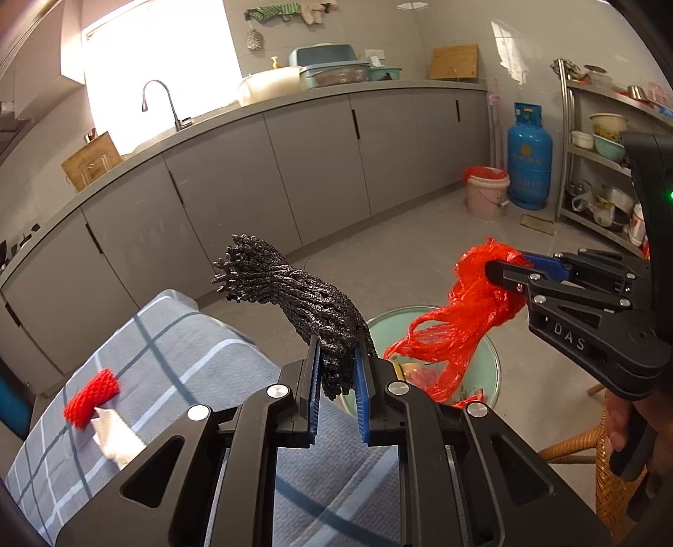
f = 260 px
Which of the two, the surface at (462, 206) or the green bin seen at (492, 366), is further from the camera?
the surface at (462, 206)

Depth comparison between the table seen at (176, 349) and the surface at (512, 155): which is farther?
the surface at (512, 155)

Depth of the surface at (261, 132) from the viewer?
about 894 mm

